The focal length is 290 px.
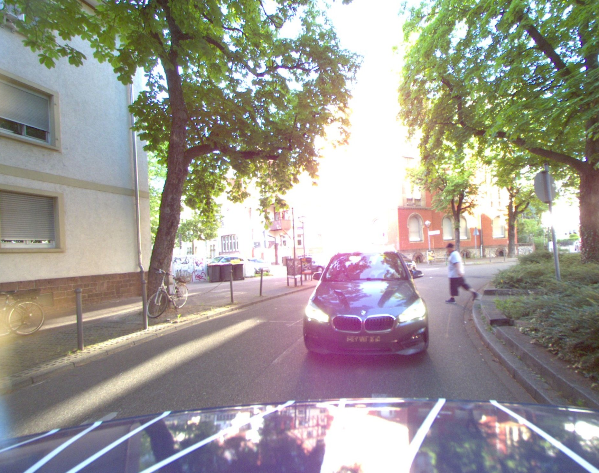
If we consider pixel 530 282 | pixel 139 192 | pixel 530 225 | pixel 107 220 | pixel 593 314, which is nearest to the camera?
pixel 593 314

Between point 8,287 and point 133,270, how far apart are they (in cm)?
329

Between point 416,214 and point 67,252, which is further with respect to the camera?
point 416,214

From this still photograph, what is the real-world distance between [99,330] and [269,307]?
4.16 meters

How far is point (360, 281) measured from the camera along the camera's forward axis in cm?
557

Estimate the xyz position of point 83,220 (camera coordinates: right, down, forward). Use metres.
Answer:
(-6.65, -0.47, 10.56)

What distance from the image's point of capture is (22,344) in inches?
264

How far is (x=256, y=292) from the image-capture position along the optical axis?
12.8 meters

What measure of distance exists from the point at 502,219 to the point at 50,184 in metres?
35.0

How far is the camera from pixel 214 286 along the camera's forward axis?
631 inches

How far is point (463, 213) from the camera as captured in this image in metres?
24.5

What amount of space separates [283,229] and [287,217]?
5.21 m

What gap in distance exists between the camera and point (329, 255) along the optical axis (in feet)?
91.5

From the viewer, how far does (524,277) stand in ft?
24.3

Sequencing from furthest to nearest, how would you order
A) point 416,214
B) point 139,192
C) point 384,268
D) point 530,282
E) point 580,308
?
point 416,214 > point 139,192 > point 530,282 > point 384,268 > point 580,308

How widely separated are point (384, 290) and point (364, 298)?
20.6 inches

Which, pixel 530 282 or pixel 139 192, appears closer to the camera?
pixel 530 282

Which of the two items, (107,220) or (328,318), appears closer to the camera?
(328,318)

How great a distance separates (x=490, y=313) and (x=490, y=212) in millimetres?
28969

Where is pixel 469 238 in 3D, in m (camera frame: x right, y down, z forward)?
(18.13, 0.14, 28.46)

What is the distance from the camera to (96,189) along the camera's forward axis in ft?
36.0

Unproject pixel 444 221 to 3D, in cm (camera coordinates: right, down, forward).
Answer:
(1503, -161, 2808)

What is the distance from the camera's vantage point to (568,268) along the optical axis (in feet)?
28.1
